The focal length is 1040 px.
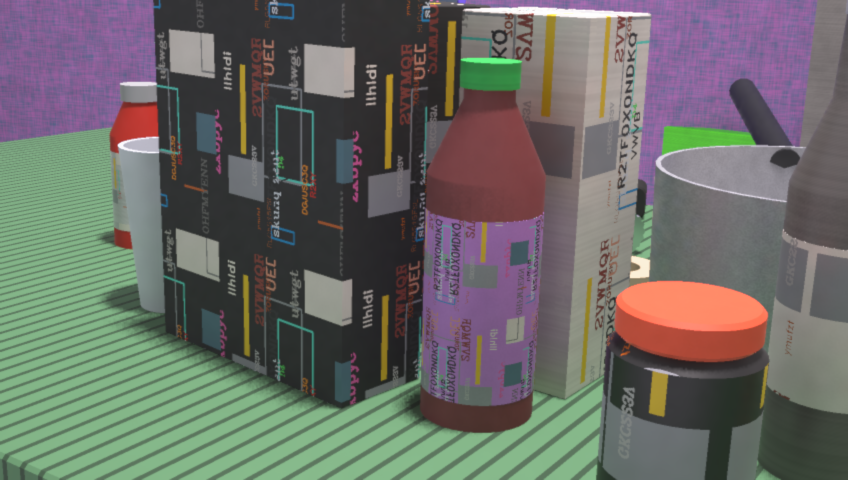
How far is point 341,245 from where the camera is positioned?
1.736ft

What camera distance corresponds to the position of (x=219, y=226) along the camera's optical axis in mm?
599

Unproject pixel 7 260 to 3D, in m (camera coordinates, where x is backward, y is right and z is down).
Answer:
(-0.803, -0.322, 0.016)

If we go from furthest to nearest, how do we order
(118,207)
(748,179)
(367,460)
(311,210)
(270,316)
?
(118,207) > (748,179) > (270,316) > (311,210) > (367,460)

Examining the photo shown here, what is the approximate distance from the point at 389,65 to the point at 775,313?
224 mm

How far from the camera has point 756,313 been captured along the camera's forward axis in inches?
15.90

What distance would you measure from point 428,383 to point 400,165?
11.5cm

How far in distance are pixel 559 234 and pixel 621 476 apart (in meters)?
0.169

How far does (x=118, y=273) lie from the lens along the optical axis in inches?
30.63

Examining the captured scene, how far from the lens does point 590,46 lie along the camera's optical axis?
0.524m

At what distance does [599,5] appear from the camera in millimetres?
3068

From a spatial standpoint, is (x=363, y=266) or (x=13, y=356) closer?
(x=363, y=266)

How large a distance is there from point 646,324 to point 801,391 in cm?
12.1

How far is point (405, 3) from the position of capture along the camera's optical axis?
0.528 metres

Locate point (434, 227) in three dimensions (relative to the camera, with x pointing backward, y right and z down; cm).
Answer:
(-51.6, 0.5, -0.6)

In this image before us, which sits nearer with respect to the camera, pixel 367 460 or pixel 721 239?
pixel 367 460

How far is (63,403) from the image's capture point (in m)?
0.549
